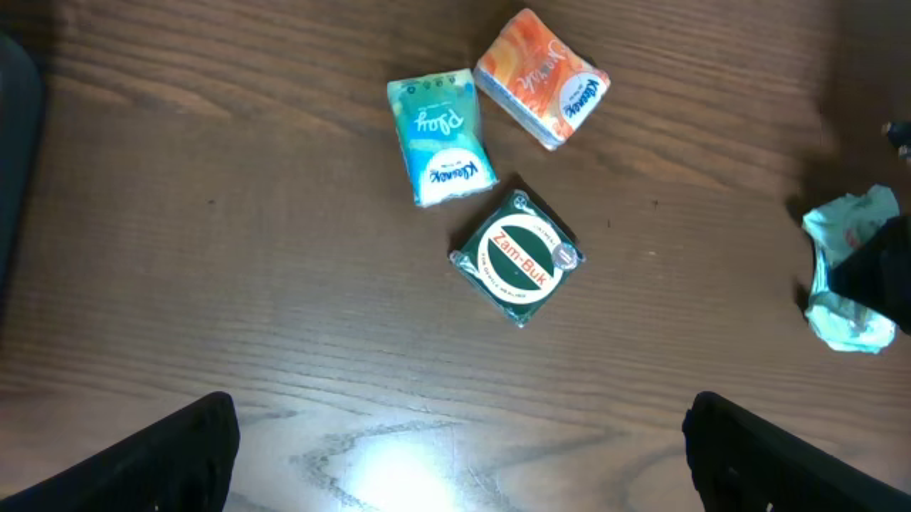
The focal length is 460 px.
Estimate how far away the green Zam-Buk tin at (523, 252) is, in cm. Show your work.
Actual size: about 6.1 cm
Opposite edges: (485, 291), (553, 222)
Apparent size = sqrt((553 - 485)^2 + (291 - 222)^2) = 97 px
Distance = focal length * actual size / apparent size = 460 * 6.1 / 97 = 28.9 cm
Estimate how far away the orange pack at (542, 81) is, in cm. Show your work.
Actual size: about 7.3 cm
Opposite edges: (494, 41), (584, 117)
Apparent size = sqrt((584 - 494)^2 + (117 - 41)^2) = 118 px
Distance = focal length * actual size / apparent size = 460 * 7.3 / 118 = 28.5 cm
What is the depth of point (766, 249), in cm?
33.8
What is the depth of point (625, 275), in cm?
32.4
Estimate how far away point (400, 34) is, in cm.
30.4
